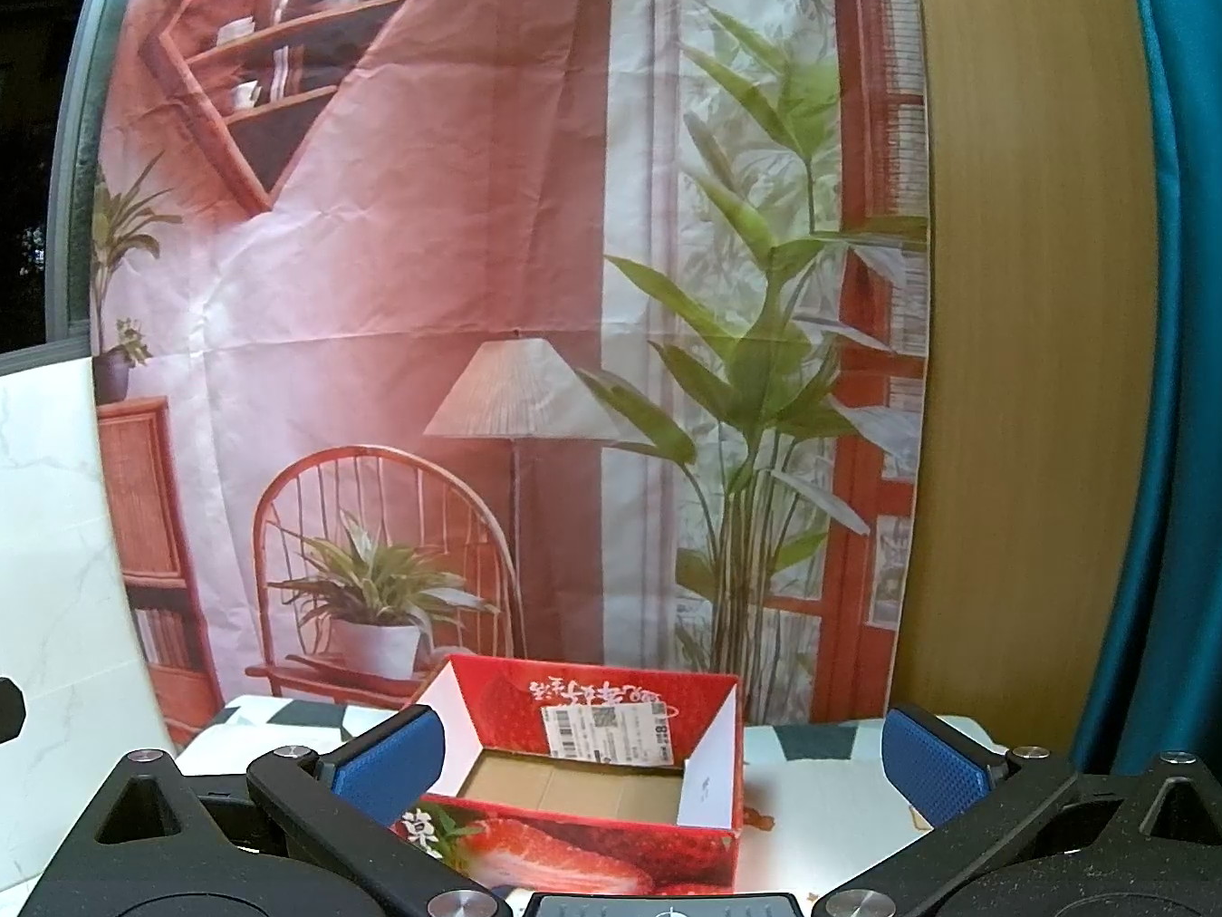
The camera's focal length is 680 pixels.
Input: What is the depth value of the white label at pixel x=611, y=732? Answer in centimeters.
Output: 67.7 cm or so.
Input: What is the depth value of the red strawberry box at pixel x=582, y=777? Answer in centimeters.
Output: 67.9 cm or so.
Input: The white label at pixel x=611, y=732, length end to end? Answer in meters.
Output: It comes to about 0.129 m.
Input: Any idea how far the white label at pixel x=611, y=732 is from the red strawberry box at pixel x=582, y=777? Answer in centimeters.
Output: That's roughly 6.1 cm.
